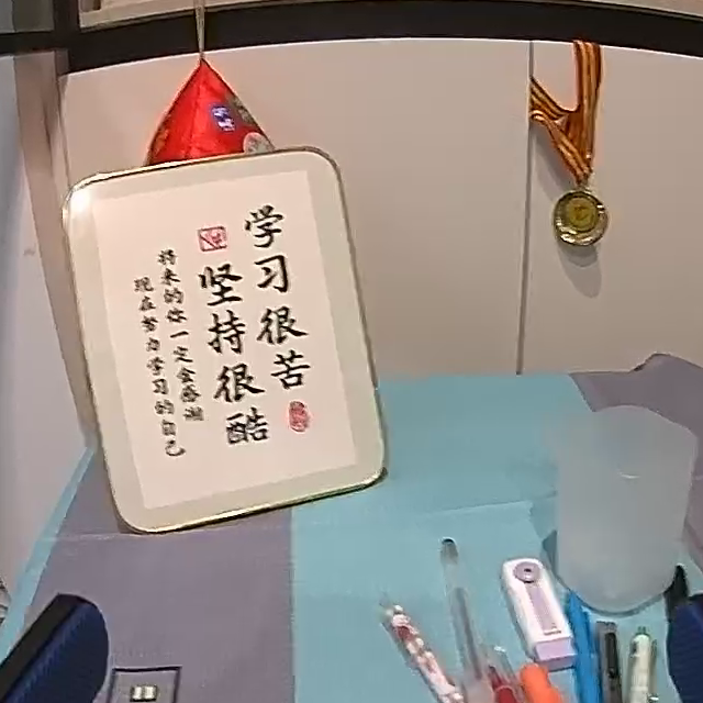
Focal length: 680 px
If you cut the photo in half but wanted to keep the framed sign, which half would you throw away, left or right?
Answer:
right
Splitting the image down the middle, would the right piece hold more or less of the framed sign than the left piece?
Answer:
less
